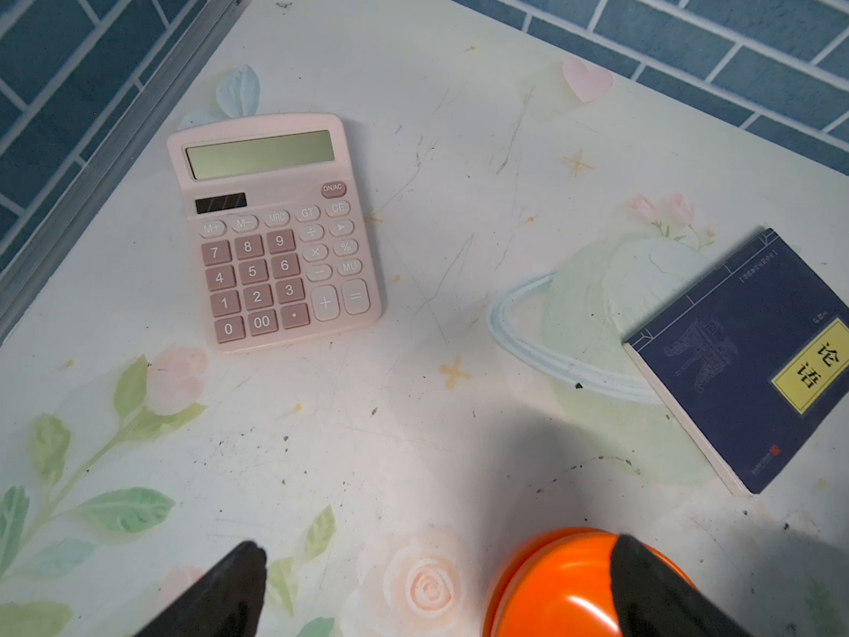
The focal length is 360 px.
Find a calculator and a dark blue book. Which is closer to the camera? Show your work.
Calculator: pixel (282, 255), depth ≈ 24.5 cm
Dark blue book: pixel (752, 354), depth ≈ 28.0 cm
Depths: 24.5 < 28.0
Closer to the camera: calculator
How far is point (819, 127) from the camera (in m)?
0.35
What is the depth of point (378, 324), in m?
0.26
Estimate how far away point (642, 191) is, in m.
0.32
